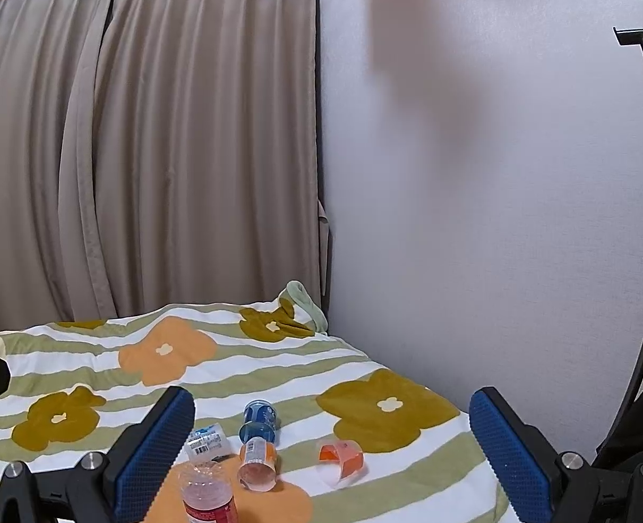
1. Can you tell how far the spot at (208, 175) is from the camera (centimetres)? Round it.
about 109 cm
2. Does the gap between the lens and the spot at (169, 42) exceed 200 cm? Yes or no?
no
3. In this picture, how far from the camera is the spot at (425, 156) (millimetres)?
about 738 mm
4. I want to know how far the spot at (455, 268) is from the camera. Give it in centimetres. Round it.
about 71 cm
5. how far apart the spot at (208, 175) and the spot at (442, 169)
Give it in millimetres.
about 787 mm
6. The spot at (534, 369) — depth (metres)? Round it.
about 0.53 m
